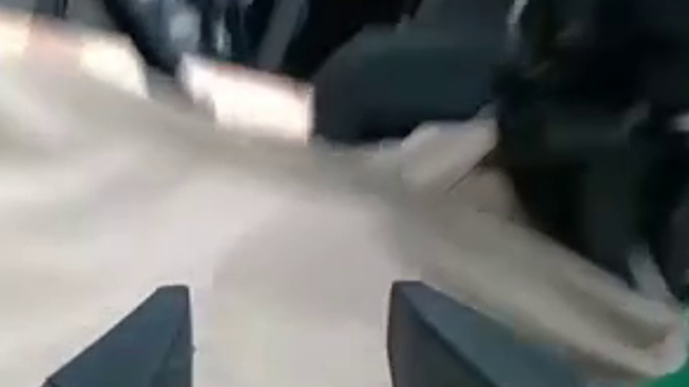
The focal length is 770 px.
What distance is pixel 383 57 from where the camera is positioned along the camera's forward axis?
0.666 ft

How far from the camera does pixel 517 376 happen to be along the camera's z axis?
0.08 meters

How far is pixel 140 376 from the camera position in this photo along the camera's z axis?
7.3 centimetres

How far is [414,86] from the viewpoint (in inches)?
8.11
